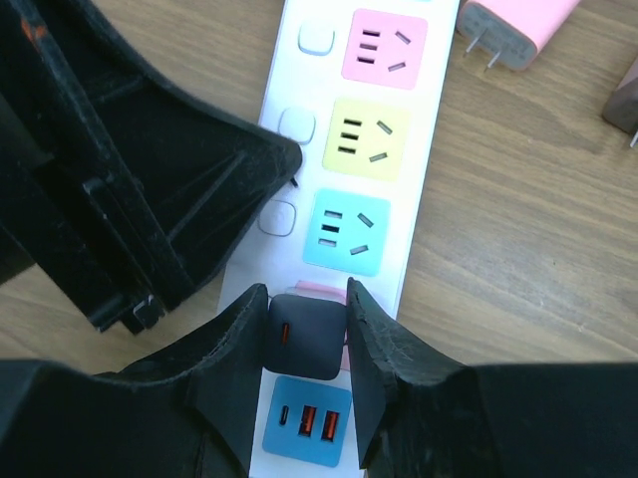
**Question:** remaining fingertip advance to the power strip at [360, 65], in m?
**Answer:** Still 0.090 metres.

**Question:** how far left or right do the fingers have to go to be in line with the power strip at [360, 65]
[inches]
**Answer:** 0.9 inches to the right, roughly.

